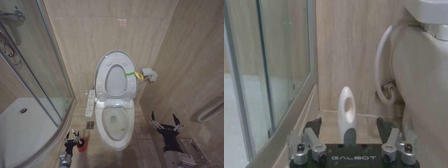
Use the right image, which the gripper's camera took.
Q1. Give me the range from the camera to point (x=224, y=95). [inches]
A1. Its depth is about 31.5 in.

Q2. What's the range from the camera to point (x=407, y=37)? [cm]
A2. Its depth is about 42.1 cm.

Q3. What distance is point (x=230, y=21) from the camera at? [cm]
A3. Looks like 32.5 cm.

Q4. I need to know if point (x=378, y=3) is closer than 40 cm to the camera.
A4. No.

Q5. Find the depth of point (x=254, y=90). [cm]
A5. I'd estimate 37.5 cm.

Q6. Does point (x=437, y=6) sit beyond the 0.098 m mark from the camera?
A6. Yes.

